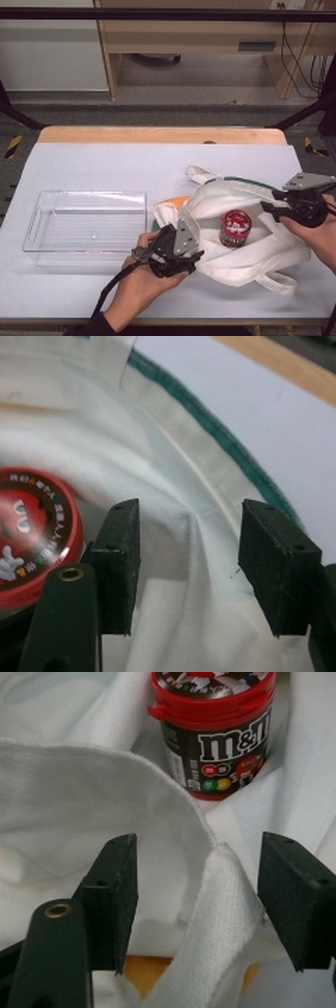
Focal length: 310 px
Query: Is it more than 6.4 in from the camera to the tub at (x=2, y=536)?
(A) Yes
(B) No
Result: (B) No
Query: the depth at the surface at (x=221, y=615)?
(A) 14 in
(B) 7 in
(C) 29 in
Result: (B) 7 in
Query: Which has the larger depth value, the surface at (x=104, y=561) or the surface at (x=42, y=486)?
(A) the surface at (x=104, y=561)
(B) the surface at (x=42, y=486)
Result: (B) the surface at (x=42, y=486)
